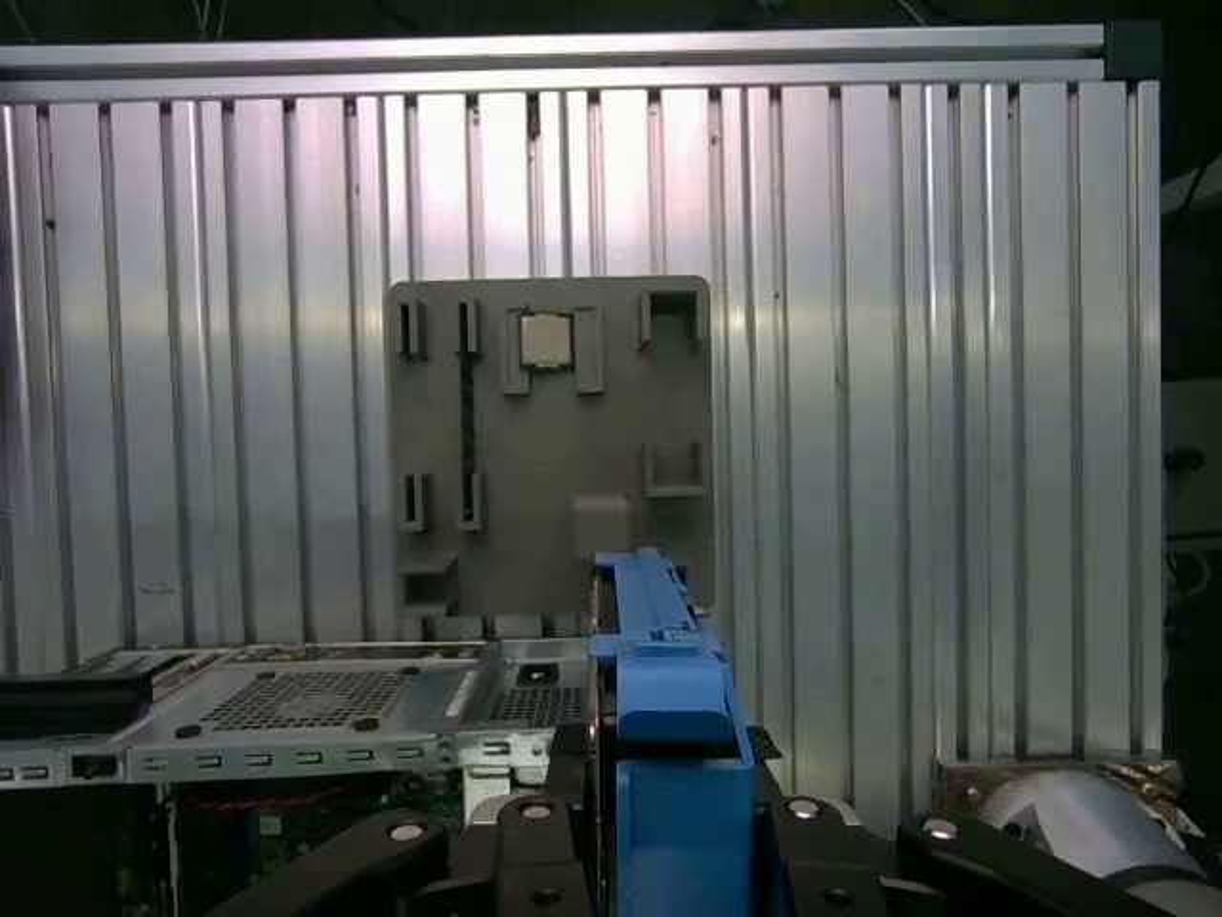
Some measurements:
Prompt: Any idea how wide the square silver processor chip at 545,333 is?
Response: My estimate is 0.033 meters.

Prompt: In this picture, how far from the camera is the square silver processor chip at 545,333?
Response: About 0.480 meters from the camera.

